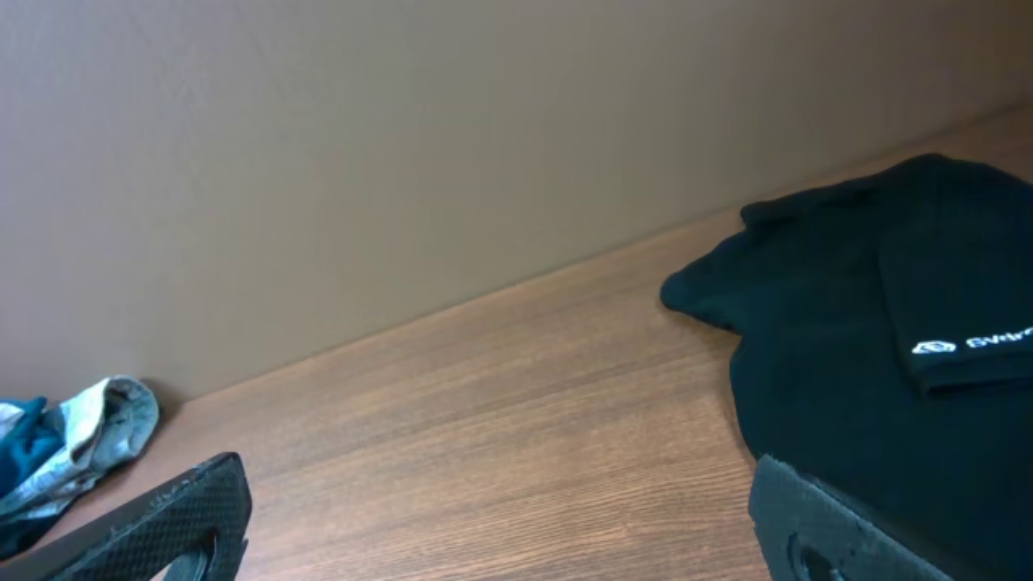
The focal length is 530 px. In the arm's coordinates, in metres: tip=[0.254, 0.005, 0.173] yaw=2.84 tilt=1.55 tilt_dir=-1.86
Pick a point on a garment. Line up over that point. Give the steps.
Garment: pixel (869, 280)
Where the gripper would land: below the picture
Gap right in the picture ≈ 0.212 m
Gap up in the picture ≈ 0.285 m
Picture right, in the arm's axes = (cos(yaw), sin(yaw)) = (cos(2.84), sin(2.84)) = (-0.955, 0.297)
Picture up, in the arm's axes = (-sin(yaw), cos(yaw)) = (-0.297, -0.955)
Move = gap right * picture right + gap up * picture up = 0.212 * (-0.955, 0.297) + 0.285 * (-0.297, -0.955) = (-0.287, -0.209) m
Goal = tip + move = (0.254, 0.005) + (-0.287, -0.209) = (-0.033, -0.204) m
Length of the move = sqrt((-0.287)^2 + (-0.209)^2) = 0.355 m
Lined up already (within 0.02 m)? 0.355 >= 0.02, so no
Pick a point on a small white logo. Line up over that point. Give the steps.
Small white logo: pixel (927, 347)
Where the gripper would land: below the picture
Gap right in the picture ≈ 0.193 m
Gap up in the picture ≈ 0.196 m
Picture right, in the arm's axes = (cos(yaw), sin(yaw)) = (cos(2.84), sin(2.84)) = (-0.955, 0.297)
Picture up, in the arm's axes = (-sin(yaw), cos(yaw)) = (-0.297, -0.955)
Move = gap right * picture right + gap up * picture up = 0.193 * (-0.955, 0.297) + 0.196 * (-0.297, -0.955) = (-0.243, -0.130) m
Goal = tip + move = (0.254, 0.005) + (-0.243, -0.130) = (0.011, -0.125) m
Length of the move = sqrt((-0.243)^2 + (-0.130)^2) = 0.276 m
Lined up already (within 0.02 m)? 0.276 >= 0.02, so no
